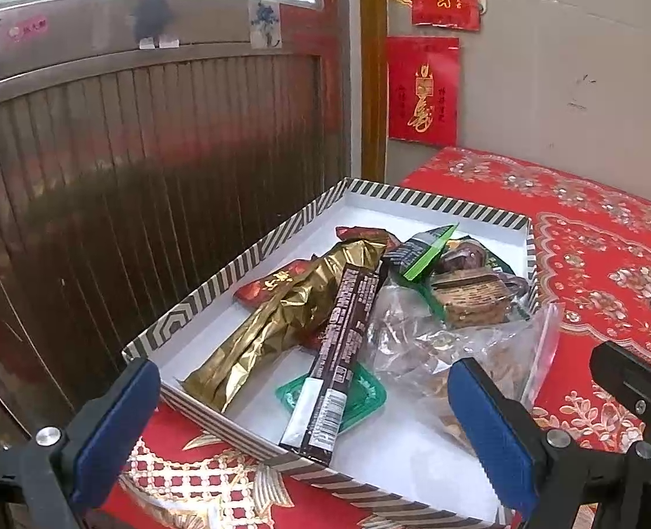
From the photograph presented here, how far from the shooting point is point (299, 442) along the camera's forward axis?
0.158m

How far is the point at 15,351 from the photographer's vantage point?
26.7 cm

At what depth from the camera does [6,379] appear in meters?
0.257

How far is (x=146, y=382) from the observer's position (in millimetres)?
90

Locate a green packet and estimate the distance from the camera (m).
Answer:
(365, 394), 0.192 m

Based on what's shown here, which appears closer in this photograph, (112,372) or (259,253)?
(259,253)

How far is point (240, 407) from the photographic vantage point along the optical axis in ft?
0.655

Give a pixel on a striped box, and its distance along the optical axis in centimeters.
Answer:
[249,260], 28.2 centimeters

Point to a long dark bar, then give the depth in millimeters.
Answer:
(342, 344), 201 millimeters

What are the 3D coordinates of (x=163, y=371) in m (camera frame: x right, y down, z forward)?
(-0.108, 0.072, 0.216)

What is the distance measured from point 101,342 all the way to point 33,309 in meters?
0.111

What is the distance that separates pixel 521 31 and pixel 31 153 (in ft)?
2.855

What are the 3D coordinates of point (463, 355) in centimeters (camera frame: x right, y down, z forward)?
(7.6, 4.9, 18.1)

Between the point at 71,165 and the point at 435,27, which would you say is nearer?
the point at 71,165

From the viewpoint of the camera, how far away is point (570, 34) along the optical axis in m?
0.507

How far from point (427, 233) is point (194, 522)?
9.23 inches

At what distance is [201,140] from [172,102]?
0.239 ft

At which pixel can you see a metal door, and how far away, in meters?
[103,169], 0.332 meters

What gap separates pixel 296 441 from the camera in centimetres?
15.8

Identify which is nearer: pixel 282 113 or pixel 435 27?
pixel 282 113

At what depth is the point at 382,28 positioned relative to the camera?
0.691 m

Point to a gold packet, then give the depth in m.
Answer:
[284,312], 0.223 m

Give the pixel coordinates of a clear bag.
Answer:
[459, 344]
